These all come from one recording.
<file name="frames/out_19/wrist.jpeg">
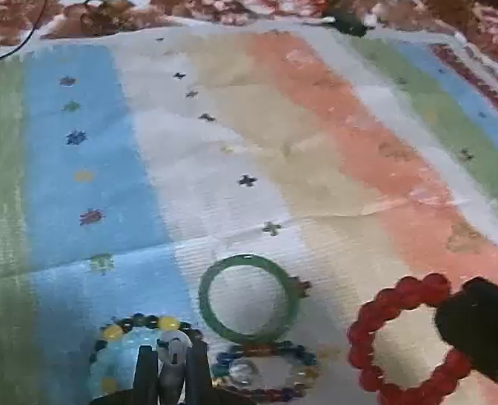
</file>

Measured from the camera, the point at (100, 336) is 29 cm away.
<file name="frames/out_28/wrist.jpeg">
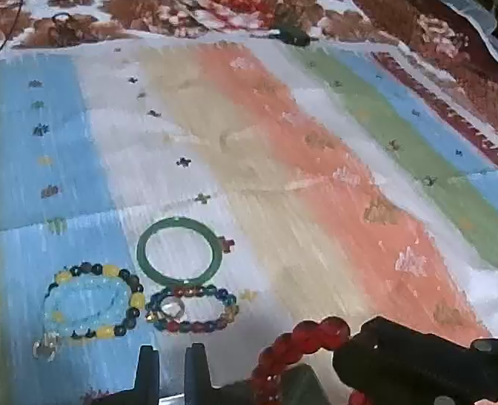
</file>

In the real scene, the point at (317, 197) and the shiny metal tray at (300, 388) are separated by 27 cm, point to point.
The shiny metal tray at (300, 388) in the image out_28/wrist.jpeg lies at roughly 25 cm from the camera.
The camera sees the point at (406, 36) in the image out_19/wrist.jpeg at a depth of 82 cm.
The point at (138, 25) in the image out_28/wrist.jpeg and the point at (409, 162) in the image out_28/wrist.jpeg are 52 cm apart.
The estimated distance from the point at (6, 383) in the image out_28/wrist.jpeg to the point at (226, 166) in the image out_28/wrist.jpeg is 32 cm.
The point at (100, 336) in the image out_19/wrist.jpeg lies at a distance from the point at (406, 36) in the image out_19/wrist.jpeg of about 79 cm.
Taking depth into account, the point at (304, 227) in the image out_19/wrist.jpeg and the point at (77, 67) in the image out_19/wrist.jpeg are 36 cm apart.
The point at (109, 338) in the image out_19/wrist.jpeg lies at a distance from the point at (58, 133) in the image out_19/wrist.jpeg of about 25 cm.
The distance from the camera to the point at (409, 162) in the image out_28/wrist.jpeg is 61 cm.
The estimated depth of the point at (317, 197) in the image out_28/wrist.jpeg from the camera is 49 cm.
